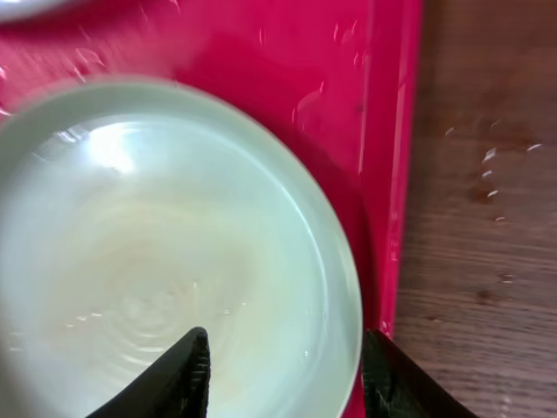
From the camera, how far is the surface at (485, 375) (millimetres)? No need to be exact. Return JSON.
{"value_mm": 159}

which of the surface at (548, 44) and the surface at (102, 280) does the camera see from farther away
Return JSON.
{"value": "surface at (102, 280)"}

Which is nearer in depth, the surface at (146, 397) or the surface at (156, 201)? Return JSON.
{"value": "surface at (146, 397)"}

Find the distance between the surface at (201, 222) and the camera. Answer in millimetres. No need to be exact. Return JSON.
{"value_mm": 163}

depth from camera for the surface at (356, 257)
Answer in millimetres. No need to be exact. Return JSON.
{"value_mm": 159}

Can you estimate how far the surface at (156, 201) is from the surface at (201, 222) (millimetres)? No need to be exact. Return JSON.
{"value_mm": 22}

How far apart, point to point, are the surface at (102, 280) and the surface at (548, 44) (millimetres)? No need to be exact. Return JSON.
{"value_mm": 209}

